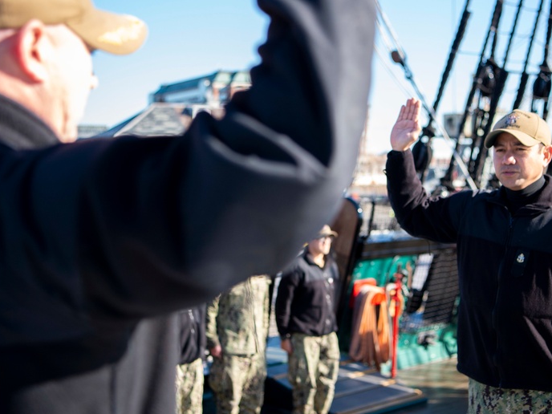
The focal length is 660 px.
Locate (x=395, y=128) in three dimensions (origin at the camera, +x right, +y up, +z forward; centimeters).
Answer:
(54, 35, 296)

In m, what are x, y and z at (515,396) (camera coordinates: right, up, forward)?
(1.01, -0.80, 2.79)

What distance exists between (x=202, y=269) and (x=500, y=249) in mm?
2464

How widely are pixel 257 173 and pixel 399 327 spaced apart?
7.28 meters

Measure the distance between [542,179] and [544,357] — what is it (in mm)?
806

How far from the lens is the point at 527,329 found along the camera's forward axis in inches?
109

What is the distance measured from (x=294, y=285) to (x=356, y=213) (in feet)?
5.49

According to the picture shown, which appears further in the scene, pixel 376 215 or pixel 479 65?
pixel 376 215

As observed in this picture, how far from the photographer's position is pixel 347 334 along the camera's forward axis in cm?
737

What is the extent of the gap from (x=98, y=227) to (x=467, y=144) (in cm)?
1359

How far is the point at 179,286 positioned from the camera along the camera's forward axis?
2.41 ft

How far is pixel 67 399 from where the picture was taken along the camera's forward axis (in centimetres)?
88

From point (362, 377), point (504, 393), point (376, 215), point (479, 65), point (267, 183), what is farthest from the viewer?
point (376, 215)

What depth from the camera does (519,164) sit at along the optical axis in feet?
9.85

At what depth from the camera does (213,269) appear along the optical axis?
71cm

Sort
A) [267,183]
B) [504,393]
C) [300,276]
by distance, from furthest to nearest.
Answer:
[300,276]
[504,393]
[267,183]

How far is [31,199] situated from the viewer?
0.73 meters

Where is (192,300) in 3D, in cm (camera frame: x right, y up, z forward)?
(-9, -11, 76)

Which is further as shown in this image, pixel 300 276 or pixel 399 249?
pixel 399 249

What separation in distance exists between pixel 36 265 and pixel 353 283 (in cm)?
661

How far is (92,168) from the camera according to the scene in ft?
2.35

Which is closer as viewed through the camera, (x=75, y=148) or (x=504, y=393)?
(x=75, y=148)

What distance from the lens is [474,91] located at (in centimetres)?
1098
